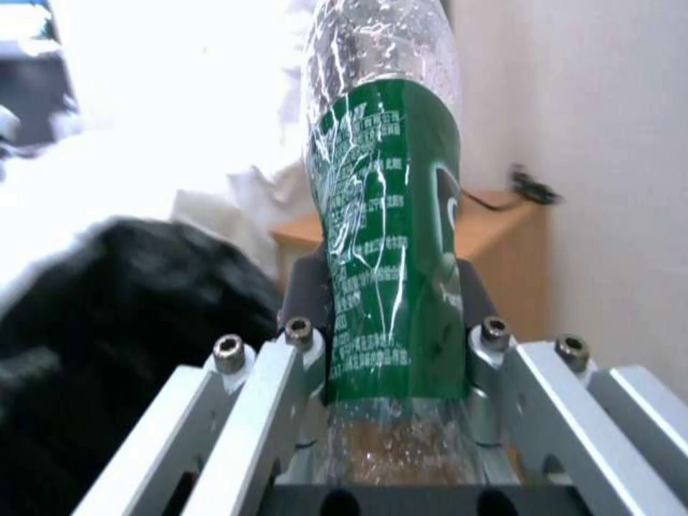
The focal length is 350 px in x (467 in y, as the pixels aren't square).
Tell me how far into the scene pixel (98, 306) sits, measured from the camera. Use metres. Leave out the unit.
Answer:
0.244
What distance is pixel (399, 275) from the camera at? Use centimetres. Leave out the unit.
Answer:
9.2
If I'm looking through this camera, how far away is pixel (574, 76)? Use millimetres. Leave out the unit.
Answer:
592
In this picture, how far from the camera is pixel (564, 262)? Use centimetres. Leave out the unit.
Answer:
66.4
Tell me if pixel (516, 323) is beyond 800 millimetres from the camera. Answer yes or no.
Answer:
no
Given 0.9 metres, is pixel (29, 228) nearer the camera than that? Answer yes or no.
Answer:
yes
